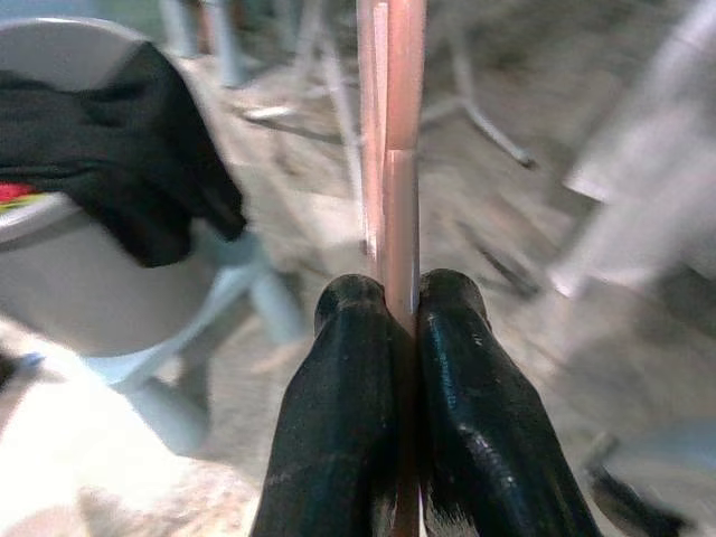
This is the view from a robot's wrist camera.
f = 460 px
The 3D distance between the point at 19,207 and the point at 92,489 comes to 601 millimeters.
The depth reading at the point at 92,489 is 757 millimeters.
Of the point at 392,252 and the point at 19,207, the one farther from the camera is the point at 19,207.
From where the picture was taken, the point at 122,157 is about 362 millimeters away.
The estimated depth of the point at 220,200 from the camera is 461 millimeters.
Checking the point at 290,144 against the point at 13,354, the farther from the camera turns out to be the point at 290,144.
